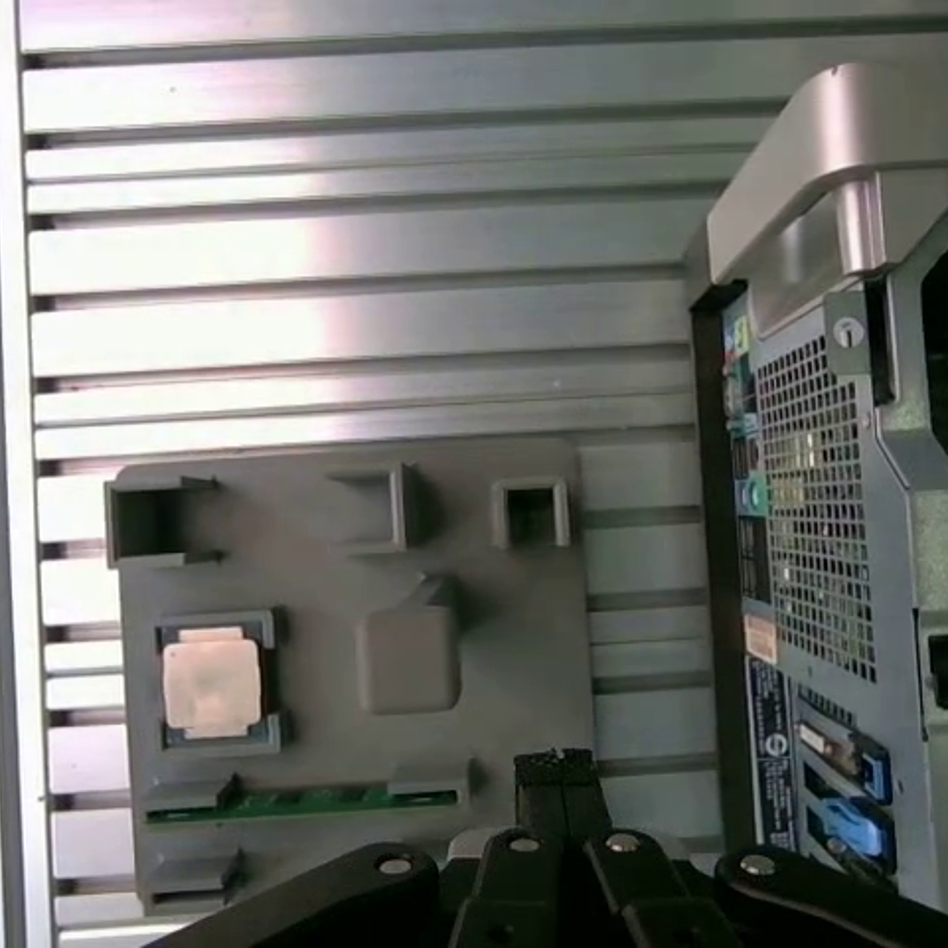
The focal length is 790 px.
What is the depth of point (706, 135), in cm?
38.5
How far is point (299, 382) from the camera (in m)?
0.38
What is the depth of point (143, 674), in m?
0.36
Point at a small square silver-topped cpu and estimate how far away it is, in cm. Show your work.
Location: (212, 676)
Edge pixels: (212, 629), (212, 737)
Apparent span = 737 − 629 = 108 px
True span ≈ 4.9 cm
Distance from the camera = focal length × true span ÷ apparent span = 790 × 4.9 ÷ 108 = 35.8 cm
